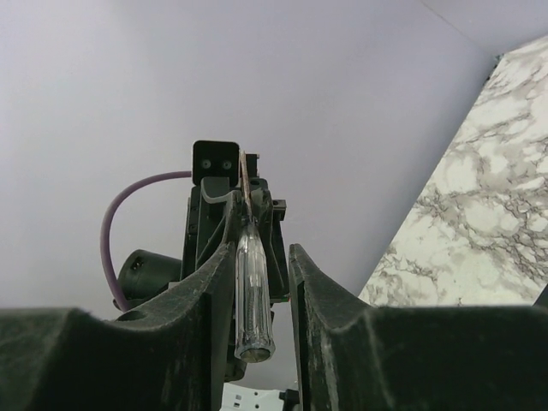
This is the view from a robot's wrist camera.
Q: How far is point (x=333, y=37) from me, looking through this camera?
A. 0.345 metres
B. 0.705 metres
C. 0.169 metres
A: B.
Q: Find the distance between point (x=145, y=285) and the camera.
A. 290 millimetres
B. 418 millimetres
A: A.
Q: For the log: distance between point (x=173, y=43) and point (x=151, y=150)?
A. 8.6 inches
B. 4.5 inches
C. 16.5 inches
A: A.
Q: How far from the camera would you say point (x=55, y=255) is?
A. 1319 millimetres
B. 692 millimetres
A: B.
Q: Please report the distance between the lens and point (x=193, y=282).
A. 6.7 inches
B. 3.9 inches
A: B.
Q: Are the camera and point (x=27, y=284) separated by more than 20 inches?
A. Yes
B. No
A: A.
